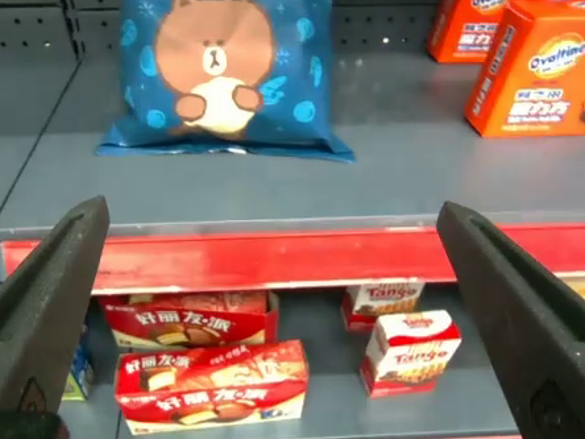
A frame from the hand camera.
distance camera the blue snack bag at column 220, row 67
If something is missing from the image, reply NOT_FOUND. ~12.1 inches
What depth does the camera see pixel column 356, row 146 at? ~14.7 inches
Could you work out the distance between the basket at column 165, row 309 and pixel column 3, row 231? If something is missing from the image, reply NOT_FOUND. NOT_FOUND
